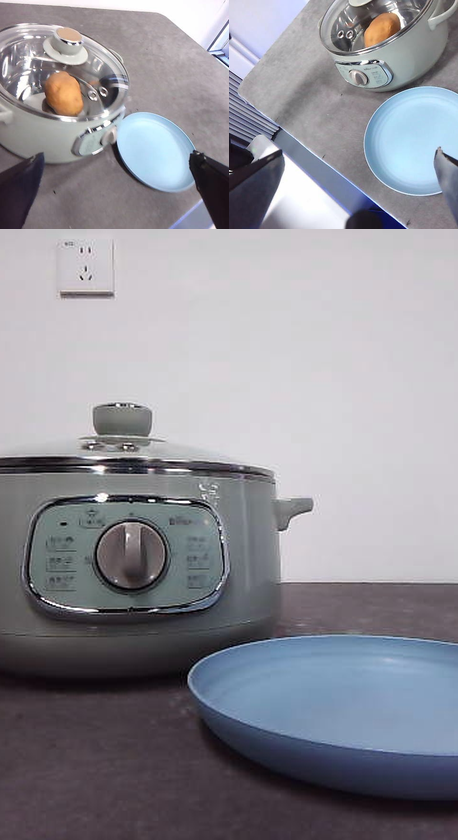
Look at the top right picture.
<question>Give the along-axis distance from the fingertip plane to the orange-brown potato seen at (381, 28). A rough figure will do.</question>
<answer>35 cm</answer>
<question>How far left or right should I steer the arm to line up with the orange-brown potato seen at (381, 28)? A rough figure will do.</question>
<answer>Right by 4 cm</answer>
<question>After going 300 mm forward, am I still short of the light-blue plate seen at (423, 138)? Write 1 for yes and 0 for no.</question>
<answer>0</answer>
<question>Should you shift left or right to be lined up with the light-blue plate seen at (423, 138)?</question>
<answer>Right</answer>
